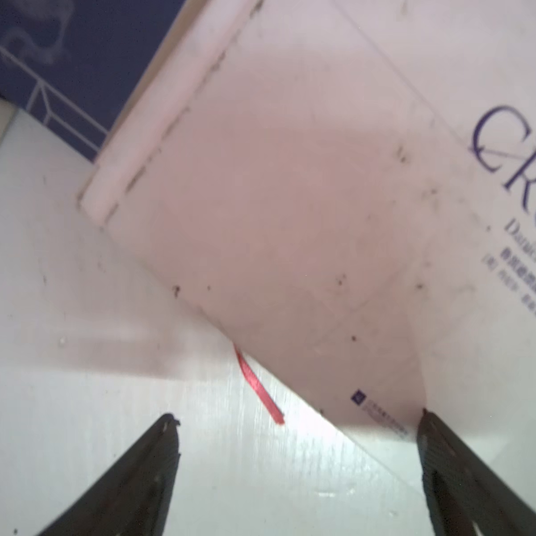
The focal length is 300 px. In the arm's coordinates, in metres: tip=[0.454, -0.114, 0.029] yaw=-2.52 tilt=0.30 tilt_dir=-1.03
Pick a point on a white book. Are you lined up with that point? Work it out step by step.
White book: at (328, 208)
Spot straight below the gripper: (292, 397)
Gap right in the image ≈ 0.010 m
Gap up in the image ≈ 0.065 m
Image right, in the arm's axes = (cos(yaw), sin(yaw)) = (cos(-2.52), sin(-2.52)) = (-0.813, -0.582)
Image up, in the arm's axes = (-sin(yaw), cos(yaw)) = (0.582, -0.813)
Move = gap right · image right + gap up · image up = 0.010 · (-0.813, -0.582) + 0.065 · (0.582, -0.813) = (0.030, -0.059) m
Goal = tip + move = (0.454, -0.114) + (0.030, -0.059) = (0.484, -0.173) m
Distance to move = √(0.030² + (-0.059)²) = 0.066 m
Lined up (within 0.02 m)? 0.066 ≥ 0.02, so no
